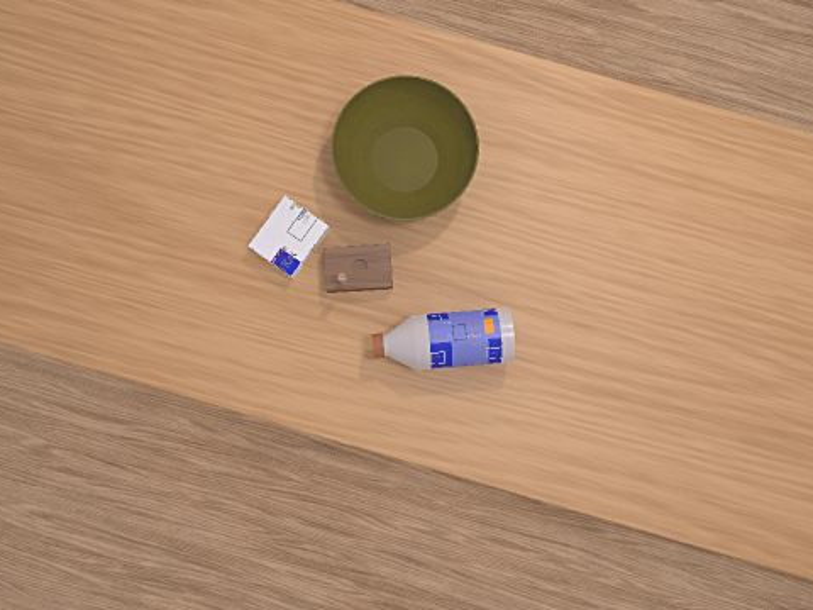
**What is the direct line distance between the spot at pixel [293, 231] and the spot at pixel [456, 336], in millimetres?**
236

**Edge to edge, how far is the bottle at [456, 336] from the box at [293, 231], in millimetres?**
119

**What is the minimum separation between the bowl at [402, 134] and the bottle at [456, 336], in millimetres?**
111

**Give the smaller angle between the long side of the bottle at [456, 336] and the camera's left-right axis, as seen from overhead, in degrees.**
5

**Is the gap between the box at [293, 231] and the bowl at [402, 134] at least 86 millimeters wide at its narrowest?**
no

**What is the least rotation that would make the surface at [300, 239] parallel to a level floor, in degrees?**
0

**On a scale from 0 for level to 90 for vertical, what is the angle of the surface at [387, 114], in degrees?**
37

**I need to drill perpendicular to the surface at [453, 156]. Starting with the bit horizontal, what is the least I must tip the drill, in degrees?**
52

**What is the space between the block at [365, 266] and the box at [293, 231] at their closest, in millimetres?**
10

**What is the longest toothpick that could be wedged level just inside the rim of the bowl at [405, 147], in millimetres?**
171

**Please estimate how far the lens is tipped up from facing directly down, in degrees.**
5

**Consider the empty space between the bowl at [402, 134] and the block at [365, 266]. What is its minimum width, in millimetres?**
32

